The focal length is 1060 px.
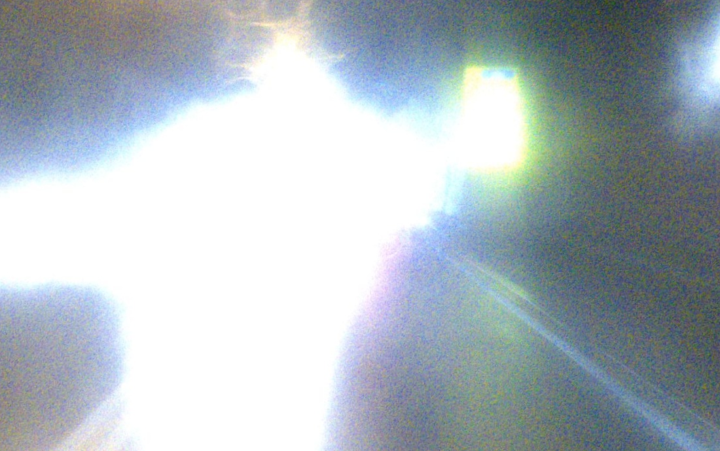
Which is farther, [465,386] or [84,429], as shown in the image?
[465,386]

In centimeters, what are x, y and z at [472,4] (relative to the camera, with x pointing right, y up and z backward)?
(352, 657, -3275)

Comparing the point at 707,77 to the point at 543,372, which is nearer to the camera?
the point at 707,77

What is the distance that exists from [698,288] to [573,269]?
19166mm

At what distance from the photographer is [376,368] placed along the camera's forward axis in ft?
108

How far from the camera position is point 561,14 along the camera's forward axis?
32.5 meters

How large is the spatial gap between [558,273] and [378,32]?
9.10 meters

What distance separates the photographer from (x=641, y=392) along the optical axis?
764cm

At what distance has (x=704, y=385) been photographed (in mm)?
7878

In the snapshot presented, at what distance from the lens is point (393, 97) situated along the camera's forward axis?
33.3 meters

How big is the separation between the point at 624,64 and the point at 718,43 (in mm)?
19237

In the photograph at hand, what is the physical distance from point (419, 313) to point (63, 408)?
27.1m

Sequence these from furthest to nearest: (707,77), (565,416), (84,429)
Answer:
(565,416)
(707,77)
(84,429)

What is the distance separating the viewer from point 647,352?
9.47 m

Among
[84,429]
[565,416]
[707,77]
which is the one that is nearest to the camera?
[84,429]

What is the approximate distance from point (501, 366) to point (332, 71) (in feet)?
33.7

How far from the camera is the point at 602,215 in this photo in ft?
108

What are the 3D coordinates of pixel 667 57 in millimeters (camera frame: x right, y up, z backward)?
(4022, 2085, -13692)

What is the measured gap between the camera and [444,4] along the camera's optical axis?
32.8 metres

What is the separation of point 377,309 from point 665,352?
24157mm

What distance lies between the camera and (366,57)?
109 ft

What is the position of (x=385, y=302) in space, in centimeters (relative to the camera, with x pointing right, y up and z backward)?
(79, -230, -3346)
